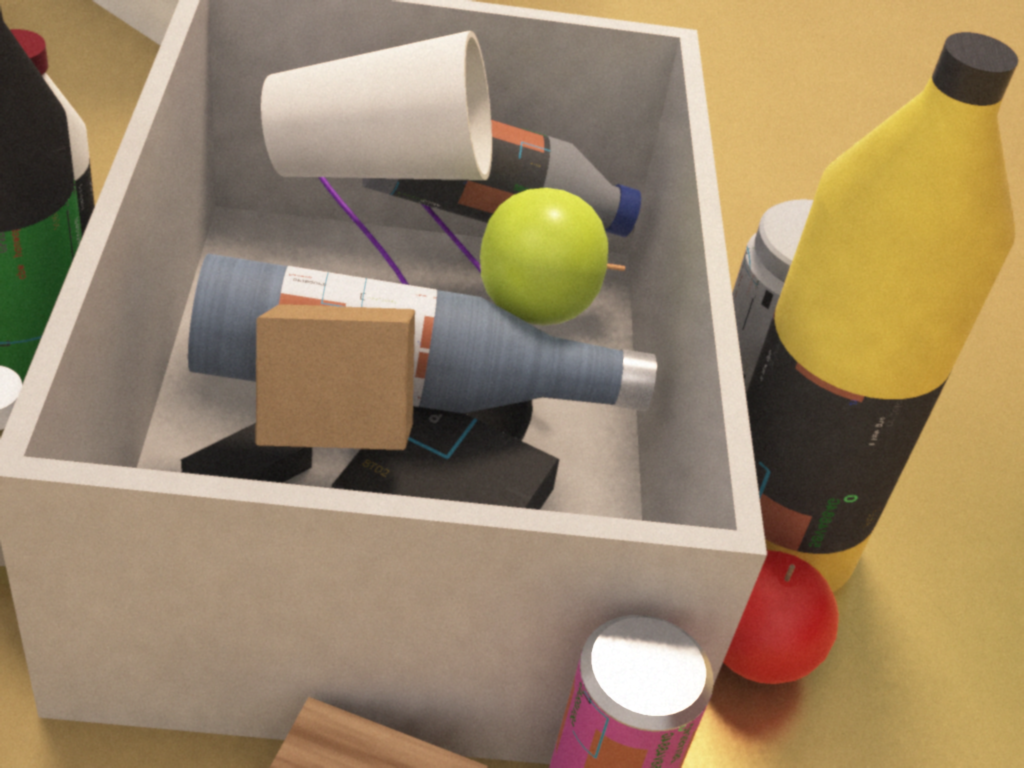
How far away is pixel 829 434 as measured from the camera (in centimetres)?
65.0

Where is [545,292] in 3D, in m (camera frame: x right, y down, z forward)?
(0.017, -0.046, 0.679)

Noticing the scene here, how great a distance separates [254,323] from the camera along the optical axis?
65.7 cm

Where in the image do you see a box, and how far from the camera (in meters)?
(335, 376), 0.603 meters

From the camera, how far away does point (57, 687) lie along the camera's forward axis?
614 mm

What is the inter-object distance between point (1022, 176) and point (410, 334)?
643 millimetres

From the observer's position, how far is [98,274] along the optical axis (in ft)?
1.997

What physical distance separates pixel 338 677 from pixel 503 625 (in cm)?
8.4

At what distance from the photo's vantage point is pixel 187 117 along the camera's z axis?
0.776 metres

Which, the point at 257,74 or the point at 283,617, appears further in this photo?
the point at 257,74

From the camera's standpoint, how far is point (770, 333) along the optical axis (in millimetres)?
665

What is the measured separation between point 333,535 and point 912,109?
297 mm

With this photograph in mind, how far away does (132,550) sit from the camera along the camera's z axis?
1.783ft

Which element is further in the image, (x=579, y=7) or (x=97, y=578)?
(x=579, y=7)

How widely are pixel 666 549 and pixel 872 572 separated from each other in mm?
268

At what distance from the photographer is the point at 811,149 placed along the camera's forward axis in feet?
3.459

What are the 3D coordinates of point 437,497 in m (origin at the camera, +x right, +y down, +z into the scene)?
(-0.037, 0.056, 0.671)

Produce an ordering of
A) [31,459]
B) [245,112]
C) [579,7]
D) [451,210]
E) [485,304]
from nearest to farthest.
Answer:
1. [31,459]
2. [485,304]
3. [451,210]
4. [245,112]
5. [579,7]
